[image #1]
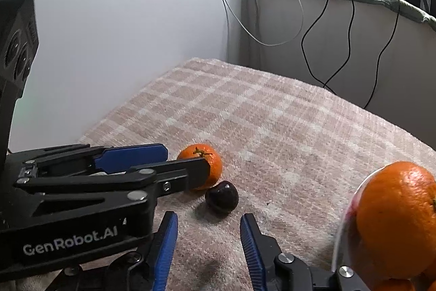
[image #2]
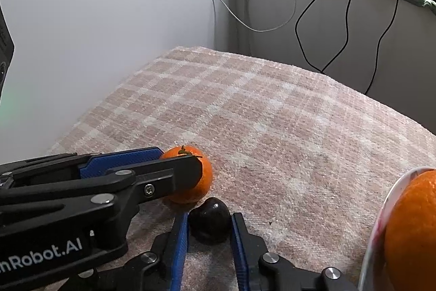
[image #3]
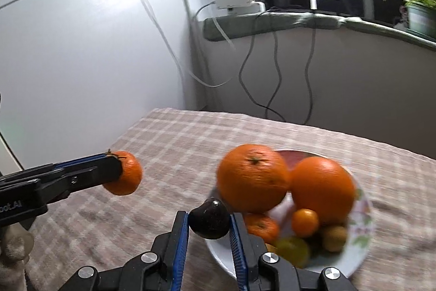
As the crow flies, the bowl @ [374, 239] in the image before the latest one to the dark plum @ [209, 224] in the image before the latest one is 3.5 in.
